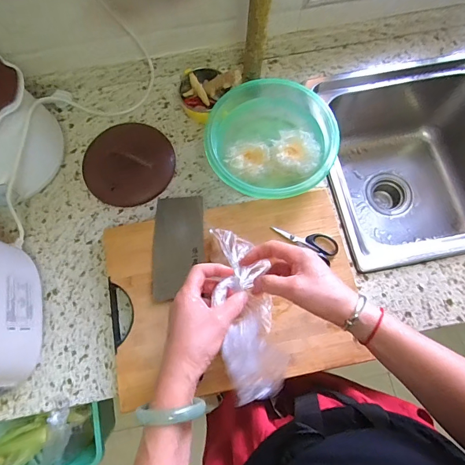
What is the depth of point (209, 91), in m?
0.634
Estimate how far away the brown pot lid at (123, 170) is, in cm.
65.3
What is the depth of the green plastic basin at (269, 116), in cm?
64.6
